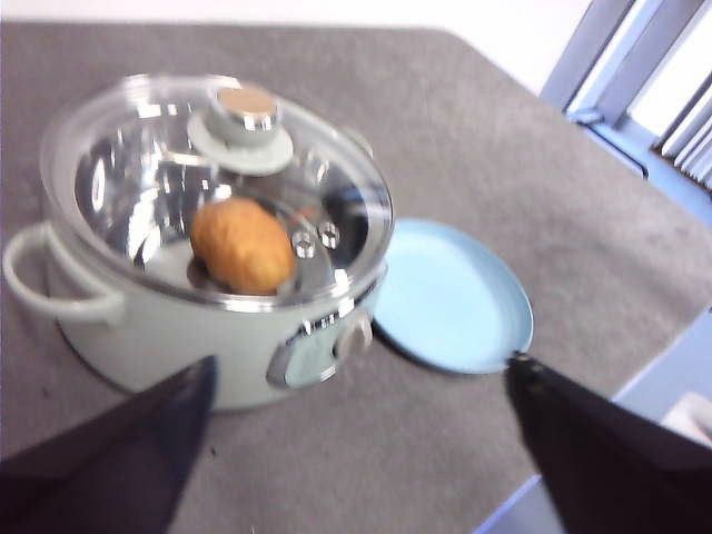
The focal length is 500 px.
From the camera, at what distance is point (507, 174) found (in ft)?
2.585

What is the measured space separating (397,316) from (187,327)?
24.9cm

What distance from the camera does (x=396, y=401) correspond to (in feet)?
1.445

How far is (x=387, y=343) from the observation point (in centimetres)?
48.1

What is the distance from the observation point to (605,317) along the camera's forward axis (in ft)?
2.022

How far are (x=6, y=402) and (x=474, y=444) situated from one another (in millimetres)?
355

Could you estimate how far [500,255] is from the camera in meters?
0.636

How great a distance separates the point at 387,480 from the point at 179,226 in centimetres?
27.3

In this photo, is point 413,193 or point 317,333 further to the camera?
point 413,193

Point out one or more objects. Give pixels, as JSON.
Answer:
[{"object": "shut lid", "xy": [216, 178]}]

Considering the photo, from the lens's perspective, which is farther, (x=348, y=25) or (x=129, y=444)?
(x=348, y=25)

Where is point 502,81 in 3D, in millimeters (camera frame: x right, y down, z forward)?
(286, -386, 1052)

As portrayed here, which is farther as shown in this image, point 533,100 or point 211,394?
point 533,100

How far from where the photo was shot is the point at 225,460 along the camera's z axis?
0.363 meters

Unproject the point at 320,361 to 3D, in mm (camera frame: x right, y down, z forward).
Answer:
(-30, 65, 352)

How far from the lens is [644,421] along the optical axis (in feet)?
0.312

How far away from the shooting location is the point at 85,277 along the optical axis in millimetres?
290
